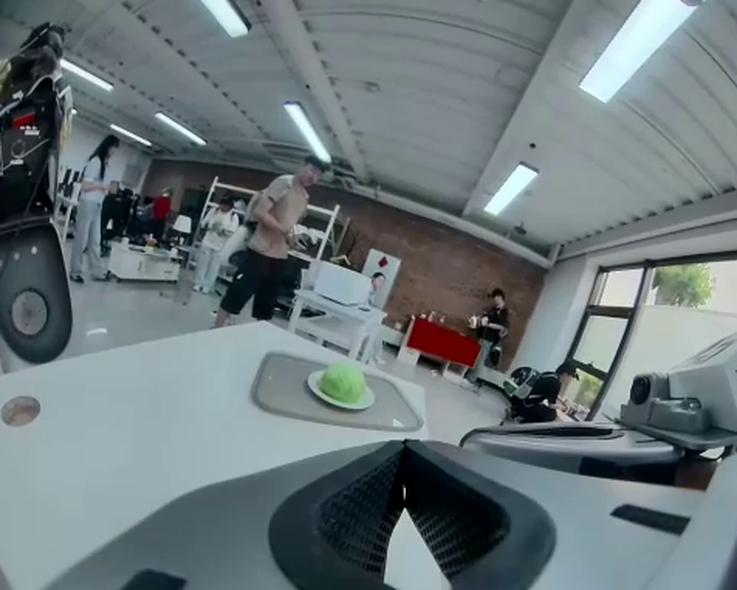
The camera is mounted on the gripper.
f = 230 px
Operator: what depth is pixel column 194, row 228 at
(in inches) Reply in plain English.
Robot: The distance from the camera to pixel column 194, row 228 is 178.9 in.
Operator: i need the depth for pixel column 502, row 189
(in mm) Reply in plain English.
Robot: From where the picture was taken, pixel column 502, row 189 is about 2207 mm away.
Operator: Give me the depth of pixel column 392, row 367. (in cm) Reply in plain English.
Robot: Relative to the camera, pixel column 392, row 367 sits at a depth of 312.4 cm.
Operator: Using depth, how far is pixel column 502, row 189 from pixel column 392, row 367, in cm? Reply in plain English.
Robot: The segment joining pixel column 502, row 189 and pixel column 392, row 367 has a length of 261.9 cm.
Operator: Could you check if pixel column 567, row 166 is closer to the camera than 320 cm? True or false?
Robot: True
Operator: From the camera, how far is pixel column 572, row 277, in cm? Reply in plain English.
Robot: From the viewpoint of this photo, pixel column 572, row 277 is 279.2 cm away.
